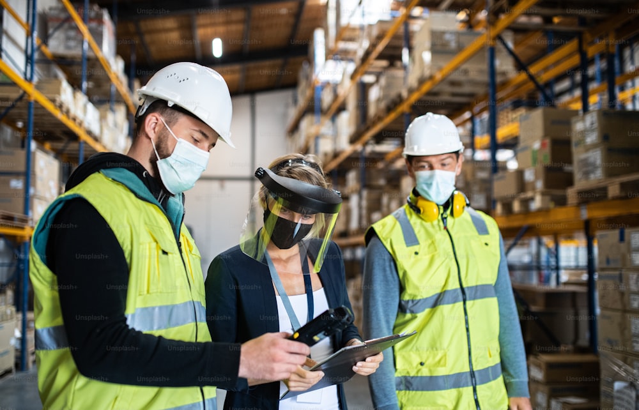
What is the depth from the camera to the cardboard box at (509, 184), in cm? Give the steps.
Edges: (492, 184), (523, 184)
Real size across the line of sight ~ 31.5 cm
Apparent size = 523 - 492 = 31 px
Focal length ~ 540 px
Depth = focal length * real size / apparent size = 540 * 31.5 / 31 = 548.7 cm
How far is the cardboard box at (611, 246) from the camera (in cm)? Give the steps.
Edges: (611, 229), (611, 269)
Real size across the line of sight ~ 29.6 cm
Apparent size = 269 - 229 = 40 px
Depth = focal length * real size / apparent size = 540 * 29.6 / 40 = 399.6 cm
